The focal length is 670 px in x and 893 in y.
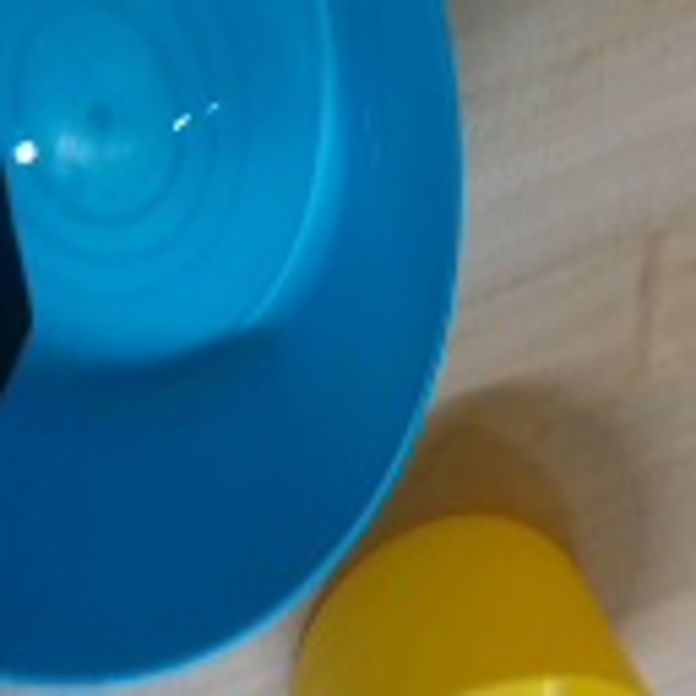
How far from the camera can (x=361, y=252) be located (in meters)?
0.127

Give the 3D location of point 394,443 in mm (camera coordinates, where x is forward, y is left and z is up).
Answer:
(116, -8, -13)

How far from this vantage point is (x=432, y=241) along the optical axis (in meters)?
0.106

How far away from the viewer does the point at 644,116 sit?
0.146 metres

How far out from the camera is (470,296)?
0.521ft

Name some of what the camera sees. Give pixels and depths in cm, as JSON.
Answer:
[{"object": "yellow bowl", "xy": [464, 622], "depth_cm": 15.9}]

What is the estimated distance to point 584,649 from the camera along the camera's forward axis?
0.509 ft

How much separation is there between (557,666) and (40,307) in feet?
0.409

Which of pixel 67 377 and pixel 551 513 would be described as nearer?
pixel 67 377

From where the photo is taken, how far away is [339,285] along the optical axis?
133 millimetres

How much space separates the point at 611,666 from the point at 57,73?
0.150 metres

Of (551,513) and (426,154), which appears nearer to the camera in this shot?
(426,154)

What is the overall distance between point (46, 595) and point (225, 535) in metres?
0.033

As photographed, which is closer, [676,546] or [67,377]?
[67,377]

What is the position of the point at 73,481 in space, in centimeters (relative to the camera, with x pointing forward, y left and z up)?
(13.5, 5.5, -2.0)

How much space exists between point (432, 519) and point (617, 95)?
0.094m

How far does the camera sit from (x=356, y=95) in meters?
0.122

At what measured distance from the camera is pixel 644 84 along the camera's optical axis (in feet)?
0.468
